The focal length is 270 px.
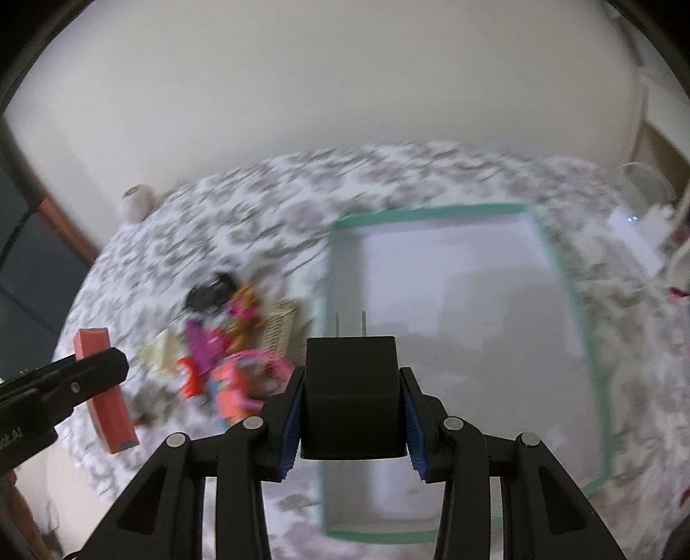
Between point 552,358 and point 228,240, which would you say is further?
point 228,240

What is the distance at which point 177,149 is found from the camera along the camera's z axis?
473 mm

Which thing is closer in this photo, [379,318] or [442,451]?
[442,451]

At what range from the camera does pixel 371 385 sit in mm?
87

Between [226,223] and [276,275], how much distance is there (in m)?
0.17

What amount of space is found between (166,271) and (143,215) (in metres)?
0.33

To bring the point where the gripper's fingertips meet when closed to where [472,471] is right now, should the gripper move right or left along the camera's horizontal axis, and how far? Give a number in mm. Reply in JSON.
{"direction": "right", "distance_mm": 29}

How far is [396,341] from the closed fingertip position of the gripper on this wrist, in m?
0.10

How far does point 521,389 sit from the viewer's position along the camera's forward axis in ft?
0.58

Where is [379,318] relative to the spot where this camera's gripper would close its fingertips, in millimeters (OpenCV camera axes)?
(26, -23, 111)

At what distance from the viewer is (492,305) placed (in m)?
0.22

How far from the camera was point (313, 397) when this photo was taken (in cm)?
8.5

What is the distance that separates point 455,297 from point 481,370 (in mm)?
73

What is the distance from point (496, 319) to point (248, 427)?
221 mm

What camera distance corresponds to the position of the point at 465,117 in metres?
0.35

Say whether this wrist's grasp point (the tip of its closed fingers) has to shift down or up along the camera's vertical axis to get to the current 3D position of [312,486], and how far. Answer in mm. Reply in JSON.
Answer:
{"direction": "down", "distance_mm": 112}

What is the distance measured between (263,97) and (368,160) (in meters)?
0.25

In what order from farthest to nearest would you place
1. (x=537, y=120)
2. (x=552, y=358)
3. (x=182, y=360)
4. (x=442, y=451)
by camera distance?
(x=537, y=120), (x=182, y=360), (x=552, y=358), (x=442, y=451)

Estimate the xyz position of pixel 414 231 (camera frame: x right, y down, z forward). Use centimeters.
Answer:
(7.3, -8.1, 28.4)

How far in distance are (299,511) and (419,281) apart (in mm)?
237

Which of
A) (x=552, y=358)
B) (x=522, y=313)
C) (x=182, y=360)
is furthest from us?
(x=182, y=360)

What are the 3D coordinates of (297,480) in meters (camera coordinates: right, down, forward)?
(-0.043, 0.146, 0.182)

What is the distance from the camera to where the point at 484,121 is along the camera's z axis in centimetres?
34.3

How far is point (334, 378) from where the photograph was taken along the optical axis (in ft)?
0.29

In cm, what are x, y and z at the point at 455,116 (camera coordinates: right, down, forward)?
(18.5, -32.7, 35.3)

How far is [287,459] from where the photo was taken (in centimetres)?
6.4

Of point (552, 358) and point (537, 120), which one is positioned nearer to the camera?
point (552, 358)
